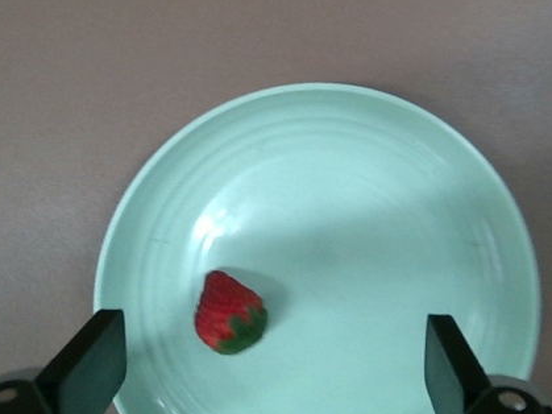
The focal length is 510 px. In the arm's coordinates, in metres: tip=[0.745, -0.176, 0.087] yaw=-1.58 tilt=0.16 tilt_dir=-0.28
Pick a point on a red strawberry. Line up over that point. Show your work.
Red strawberry: pixel (229, 322)
Where the gripper would land: (280, 288)
Offset right in the picture ≈ -0.022 m
Offset up in the picture ≈ -0.008 m
Picture right, in the arm's axes = (cos(yaw), sin(yaw)) = (cos(-1.58), sin(-1.58)) = (-0.009, -1.000)
Picture up, in the arm's axes = (-sin(yaw), cos(yaw)) = (1.000, -0.009)
Move = offset right × picture right + offset up × picture up = -0.022 × (-0.009, -1.000) + (-0.008) × (1.000, -0.009) = (-0.008, 0.022) m
Goal = tip + move = (0.745, -0.176) + (-0.008, 0.022) = (0.737, -0.154) m
Distance to move = √((-0.008)² + 0.022²) = 0.023 m
Lined up before the move (within 0.02 m)? 0.023 ≥ 0.02, so no
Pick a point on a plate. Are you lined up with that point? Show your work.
Plate: pixel (335, 197)
Where the gripper would land: (280, 288)
Offset right in the picture ≈ 0.028 m
Offset up in the picture ≈ 0.044 m
Picture right, in the arm's axes = (cos(yaw), sin(yaw)) = (cos(-1.58), sin(-1.58)) = (-0.009, -1.000)
Picture up, in the arm's axes = (-sin(yaw), cos(yaw)) = (1.000, -0.009)
Move = offset right × picture right + offset up × picture up = 0.028 × (-0.009, -1.000) + 0.044 × (1.000, -0.009) = (0.044, -0.028) m
Goal = tip + move = (0.745, -0.176) + (0.044, -0.028) = (0.789, -0.204) m
Distance to move = √(0.044² + (-0.028)²) = 0.052 m
Lined up (within 0.02 m)? 0.052 ≥ 0.02, so no
